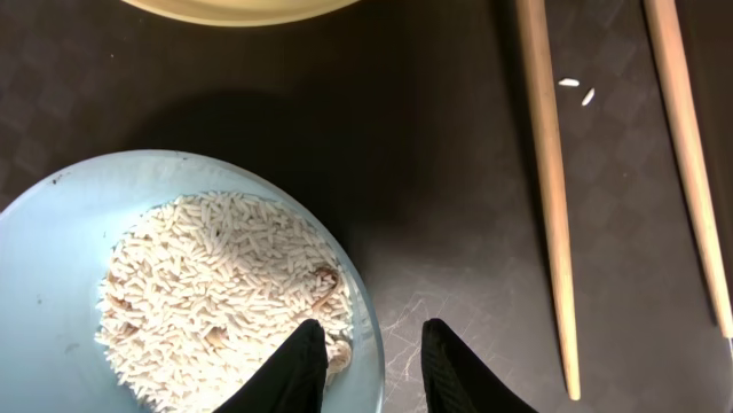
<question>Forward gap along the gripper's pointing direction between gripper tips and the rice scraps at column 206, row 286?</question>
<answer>About 1.5 inches.</answer>
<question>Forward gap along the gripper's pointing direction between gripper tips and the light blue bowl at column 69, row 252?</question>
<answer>About 1.2 inches.</answer>
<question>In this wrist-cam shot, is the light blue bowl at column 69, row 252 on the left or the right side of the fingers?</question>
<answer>The answer is left.</answer>
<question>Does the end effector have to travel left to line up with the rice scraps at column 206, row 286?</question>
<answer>yes</answer>
